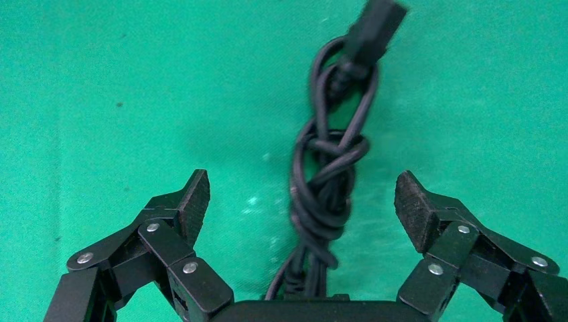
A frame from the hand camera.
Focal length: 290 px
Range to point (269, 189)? about 19.7 centimetres
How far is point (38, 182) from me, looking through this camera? about 21.2 centimetres
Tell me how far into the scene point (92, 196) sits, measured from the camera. about 21.0 centimetres
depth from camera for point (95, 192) about 20.9 centimetres
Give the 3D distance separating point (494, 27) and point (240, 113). about 16.2 centimetres
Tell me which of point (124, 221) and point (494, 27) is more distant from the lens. point (124, 221)
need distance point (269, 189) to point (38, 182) about 17.1 centimetres
